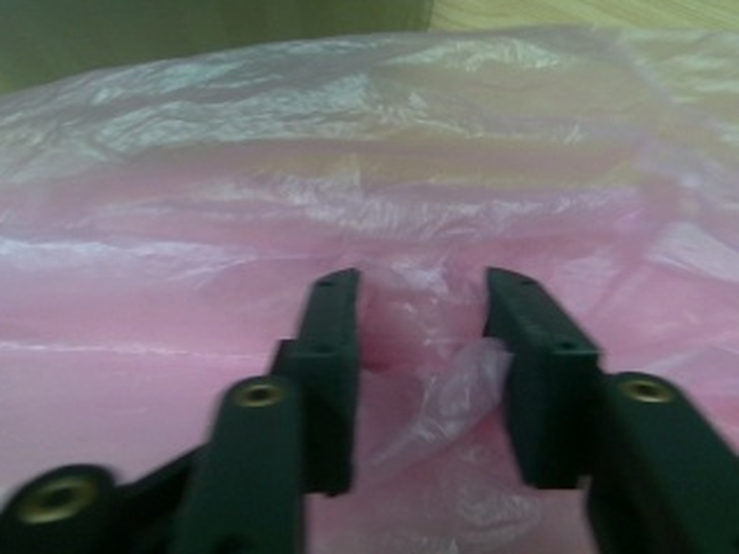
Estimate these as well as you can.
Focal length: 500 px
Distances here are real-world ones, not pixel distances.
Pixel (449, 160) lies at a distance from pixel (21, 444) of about 4.7 inches.
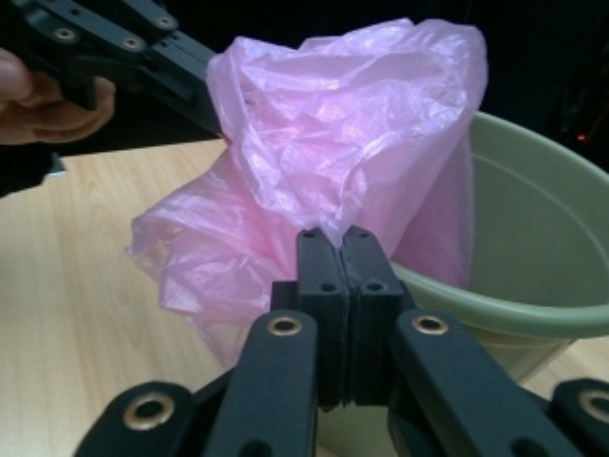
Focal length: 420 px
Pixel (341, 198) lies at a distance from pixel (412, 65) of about 3.1 inches.
